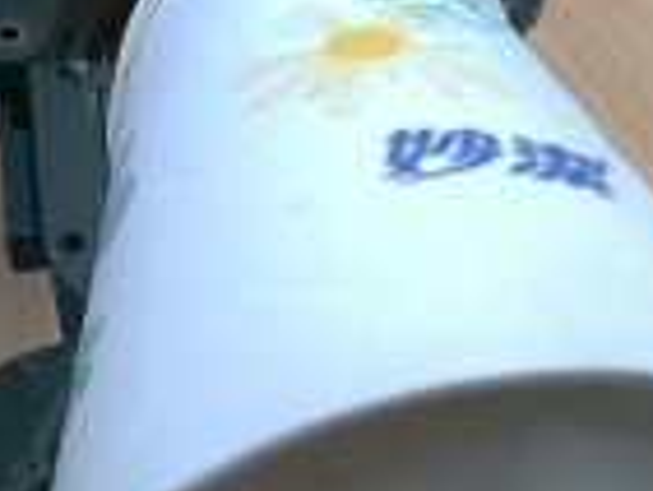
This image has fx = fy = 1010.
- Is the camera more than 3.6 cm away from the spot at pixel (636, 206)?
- Yes
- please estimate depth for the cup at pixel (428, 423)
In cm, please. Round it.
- 6 cm
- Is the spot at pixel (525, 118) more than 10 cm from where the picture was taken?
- No
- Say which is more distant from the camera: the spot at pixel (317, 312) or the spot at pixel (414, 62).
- The spot at pixel (414, 62)
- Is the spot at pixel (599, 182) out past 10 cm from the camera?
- No
